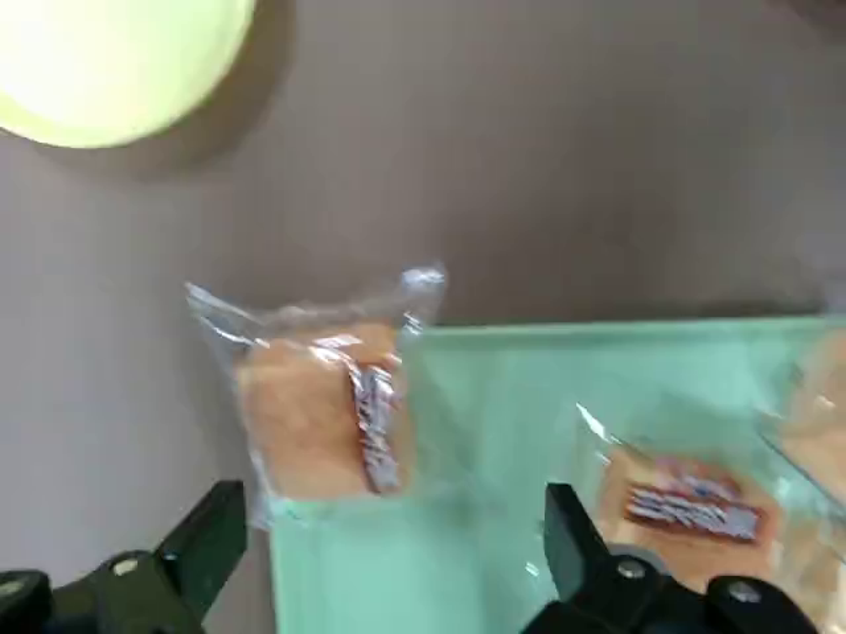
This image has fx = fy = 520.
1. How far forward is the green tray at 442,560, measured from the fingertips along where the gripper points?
The along-axis distance from the fingertips to the green tray at 442,560 works out to 12.2 centimeters.
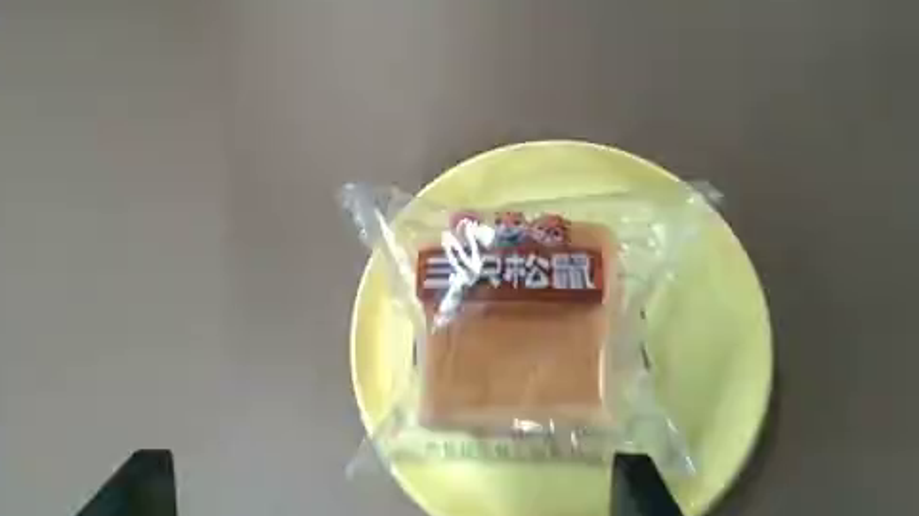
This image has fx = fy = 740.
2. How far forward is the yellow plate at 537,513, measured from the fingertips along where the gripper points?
The along-axis distance from the fingertips to the yellow plate at 537,513 works out to 16.8 centimeters.
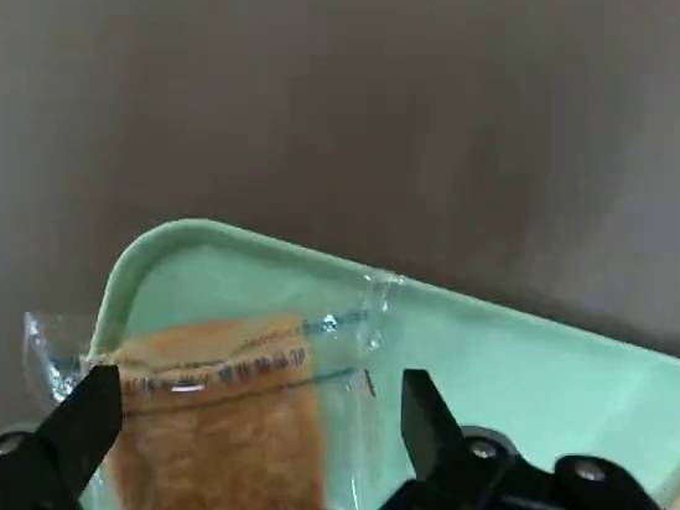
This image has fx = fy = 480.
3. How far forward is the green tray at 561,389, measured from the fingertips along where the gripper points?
The along-axis distance from the fingertips to the green tray at 561,389 works out to 5.5 centimeters.
